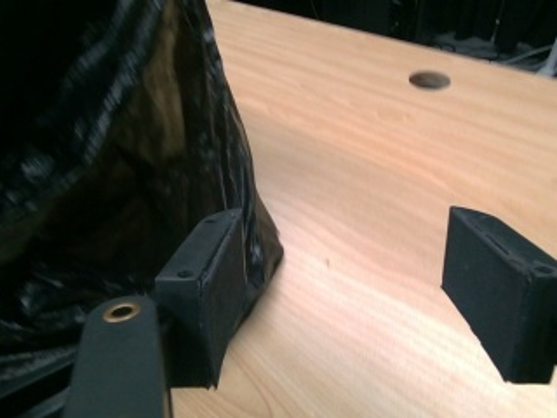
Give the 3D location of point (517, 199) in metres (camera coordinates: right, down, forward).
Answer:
(0.198, -0.008, 0.296)

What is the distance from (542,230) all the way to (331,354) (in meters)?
0.189

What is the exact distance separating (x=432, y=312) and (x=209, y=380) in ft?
0.662

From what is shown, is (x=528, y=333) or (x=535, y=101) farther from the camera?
(x=535, y=101)

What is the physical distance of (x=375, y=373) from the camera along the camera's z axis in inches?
8.45

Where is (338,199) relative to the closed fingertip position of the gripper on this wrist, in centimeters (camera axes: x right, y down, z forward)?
(3.3, -1.5, 20.8)

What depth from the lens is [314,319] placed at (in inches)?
9.57

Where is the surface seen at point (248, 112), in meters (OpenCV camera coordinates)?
(-0.033, -0.110, 0.434)

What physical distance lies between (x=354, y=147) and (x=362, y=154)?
0.54 inches

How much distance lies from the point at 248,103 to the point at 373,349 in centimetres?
31.8

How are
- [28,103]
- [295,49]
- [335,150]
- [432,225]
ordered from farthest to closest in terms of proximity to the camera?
[295,49]
[335,150]
[432,225]
[28,103]

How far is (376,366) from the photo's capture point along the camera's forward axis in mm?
217

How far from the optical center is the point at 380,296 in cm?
24.8

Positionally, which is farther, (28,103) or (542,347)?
(28,103)

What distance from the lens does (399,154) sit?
1.157 ft

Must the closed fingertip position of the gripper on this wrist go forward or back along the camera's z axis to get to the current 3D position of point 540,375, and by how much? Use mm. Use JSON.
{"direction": "back", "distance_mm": 44}

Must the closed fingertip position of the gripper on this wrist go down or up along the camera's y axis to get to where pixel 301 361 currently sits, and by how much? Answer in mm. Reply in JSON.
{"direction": "down", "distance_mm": 84}

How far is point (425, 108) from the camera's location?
0.403 metres

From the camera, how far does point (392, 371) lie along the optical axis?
0.214 meters

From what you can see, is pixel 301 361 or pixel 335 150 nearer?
pixel 301 361

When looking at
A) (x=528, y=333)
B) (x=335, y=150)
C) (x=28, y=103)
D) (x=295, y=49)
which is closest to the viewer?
(x=528, y=333)

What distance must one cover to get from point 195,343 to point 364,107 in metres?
0.392

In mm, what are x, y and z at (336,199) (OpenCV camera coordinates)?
(50, -8, 319)

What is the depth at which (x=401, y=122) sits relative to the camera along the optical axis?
38.9 cm

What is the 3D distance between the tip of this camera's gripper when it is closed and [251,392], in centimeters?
14.7

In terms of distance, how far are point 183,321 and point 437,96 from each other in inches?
16.93

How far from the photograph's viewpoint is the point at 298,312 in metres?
0.248
